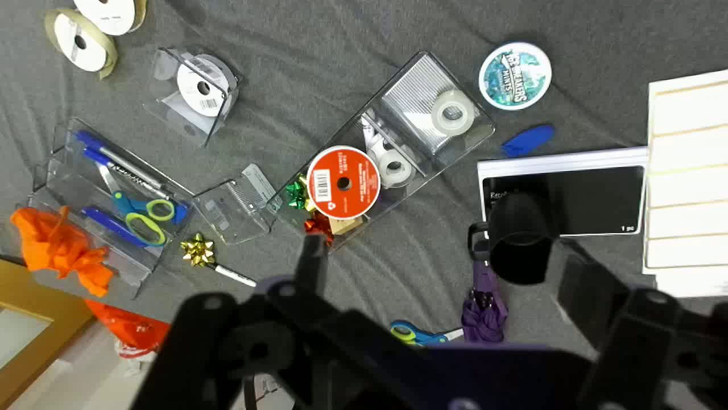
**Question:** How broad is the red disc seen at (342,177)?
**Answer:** Roughly 99 mm.

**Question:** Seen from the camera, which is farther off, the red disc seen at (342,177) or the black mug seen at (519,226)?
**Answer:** The red disc is farther.

